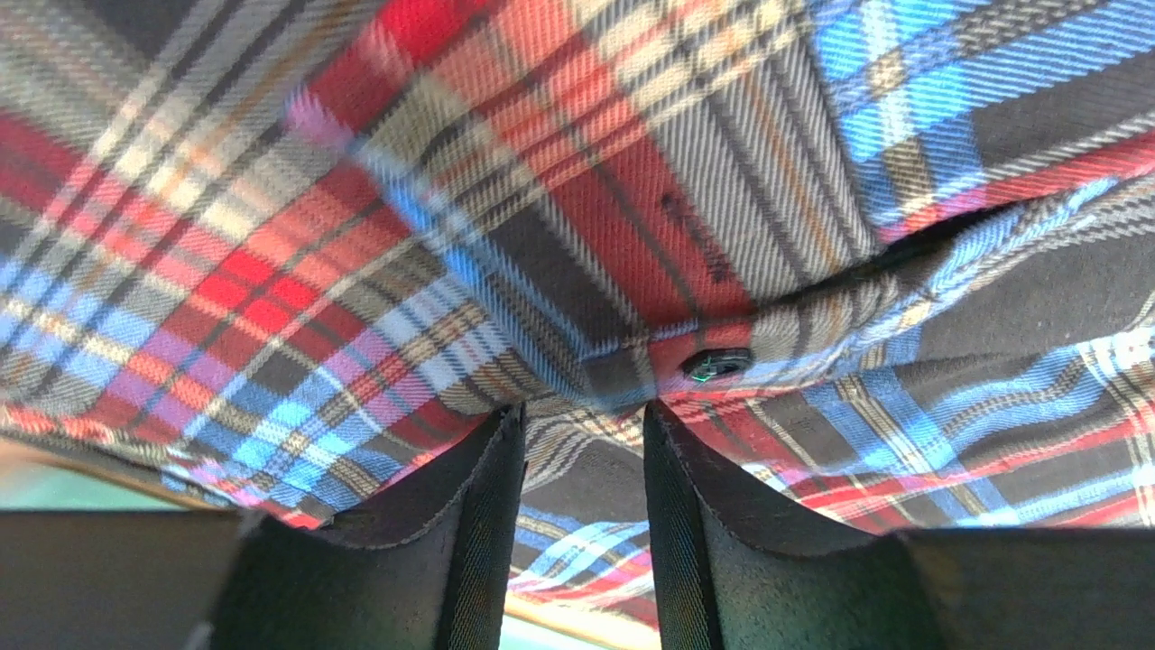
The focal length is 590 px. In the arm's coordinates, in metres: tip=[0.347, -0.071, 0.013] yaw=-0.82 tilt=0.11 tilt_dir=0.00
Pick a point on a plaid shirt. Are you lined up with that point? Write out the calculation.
Plaid shirt: pixel (386, 218)
Going straight down, the gripper lands at: (582, 405)
Error right in the image: about -0.035 m
Error up in the image: about 0.061 m
Image right, in the arm's axes = (cos(yaw), sin(yaw)) = (cos(-0.82), sin(-0.82)) = (0.682, -0.731)
Image up, in the arm's axes = (-sin(yaw), cos(yaw)) = (0.731, 0.682)
Move = error right * image right + error up * image up = -0.035 * (0.682, -0.731) + 0.061 * (0.731, 0.682) = (0.021, 0.067) m
New position = tip + move = (0.347, -0.071) + (0.021, 0.067) = (0.368, -0.004) m
Length of the move = sqrt(0.021^2 + 0.067^2) = 0.070 m
Lined up (within 0.02 m)? 0.070 >= 0.02, so no
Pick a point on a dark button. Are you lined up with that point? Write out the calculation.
Dark button: pixel (711, 364)
Going straight down, the gripper lands at: (582, 405)
Error right in the image: about 0.027 m
Error up in the image: about 0.029 m
Image right, in the arm's axes = (cos(yaw), sin(yaw)) = (cos(-0.82), sin(-0.82)) = (0.682, -0.731)
Image up, in the arm's axes = (-sin(yaw), cos(yaw)) = (0.731, 0.682)
Move = error right * image right + error up * image up = 0.027 * (0.682, -0.731) + 0.029 * (0.731, 0.682) = (0.040, 0.000) m
New position = tip + move = (0.347, -0.071) + (0.040, 0.000) = (0.387, -0.071) m
Length of the move = sqrt(0.040^2 + 0.000^2) = 0.040 m
Lined up (within 0.02 m)? 0.040 >= 0.02, so no
